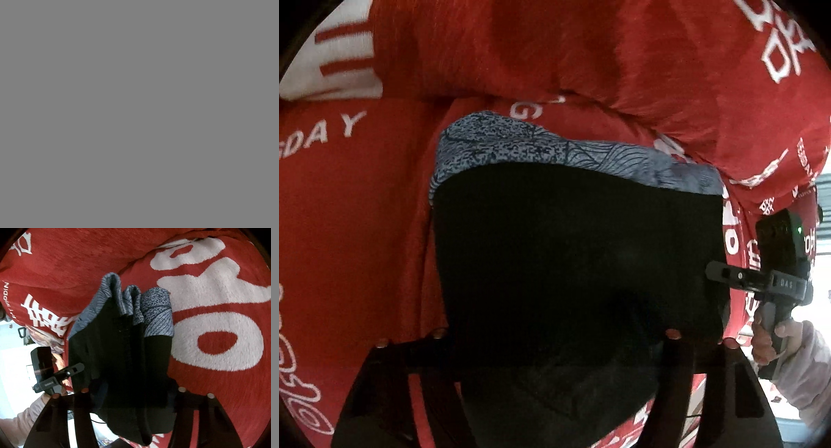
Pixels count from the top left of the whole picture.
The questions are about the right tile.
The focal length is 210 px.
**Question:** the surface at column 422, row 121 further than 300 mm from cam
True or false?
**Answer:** false

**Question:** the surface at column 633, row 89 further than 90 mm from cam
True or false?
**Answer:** true

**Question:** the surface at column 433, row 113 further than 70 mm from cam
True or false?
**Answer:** true

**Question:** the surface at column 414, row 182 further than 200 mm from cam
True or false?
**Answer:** false

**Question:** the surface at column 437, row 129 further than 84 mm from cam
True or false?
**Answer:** true

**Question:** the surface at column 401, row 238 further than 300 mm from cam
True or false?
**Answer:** false

